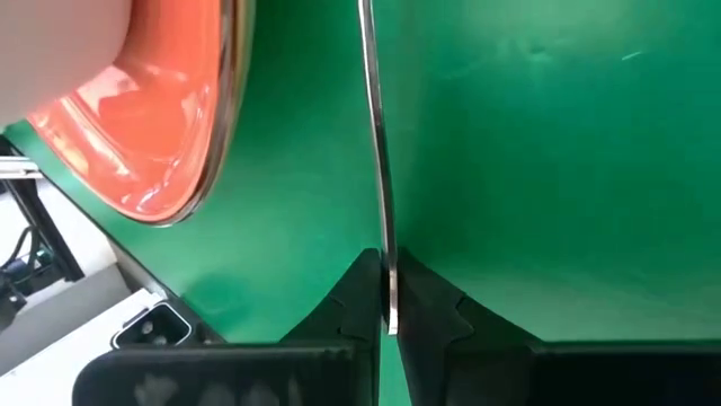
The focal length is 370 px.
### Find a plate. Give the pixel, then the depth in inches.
148,124, 5.2 in

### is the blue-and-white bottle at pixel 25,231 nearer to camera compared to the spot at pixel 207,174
no blue-and-white bottle in view

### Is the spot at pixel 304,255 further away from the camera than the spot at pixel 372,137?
yes

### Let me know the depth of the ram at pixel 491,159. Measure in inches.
no ram in this image

